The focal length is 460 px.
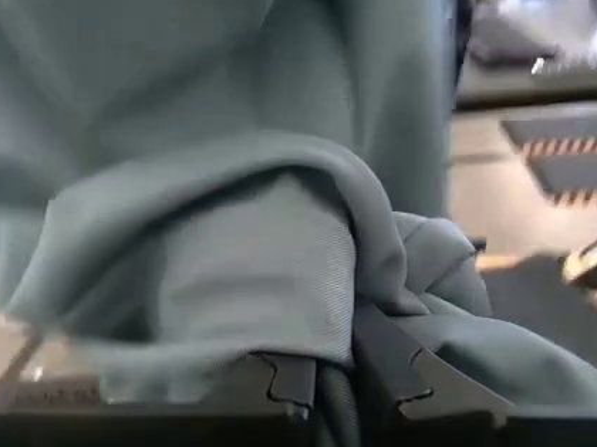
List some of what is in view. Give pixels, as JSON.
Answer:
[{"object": "teal-green garment", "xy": [353, 293]}]

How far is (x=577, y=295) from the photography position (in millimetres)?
518

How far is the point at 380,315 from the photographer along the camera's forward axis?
90 millimetres

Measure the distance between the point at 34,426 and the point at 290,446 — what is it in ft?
0.06

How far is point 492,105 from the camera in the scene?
0.99m

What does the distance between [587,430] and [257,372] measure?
0.138ft

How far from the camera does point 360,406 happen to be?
0.255ft

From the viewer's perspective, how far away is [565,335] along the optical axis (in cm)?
48.2

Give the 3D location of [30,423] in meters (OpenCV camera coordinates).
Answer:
(-0.020, 0.015, 0.033)

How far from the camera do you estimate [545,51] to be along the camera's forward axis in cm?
106.1

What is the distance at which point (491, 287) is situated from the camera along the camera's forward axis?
543 mm

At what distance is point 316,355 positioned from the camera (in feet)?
0.24

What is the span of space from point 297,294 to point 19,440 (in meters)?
0.06

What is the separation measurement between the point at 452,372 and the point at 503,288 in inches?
20.50

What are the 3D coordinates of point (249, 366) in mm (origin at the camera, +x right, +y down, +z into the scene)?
(-7, 21, 68)
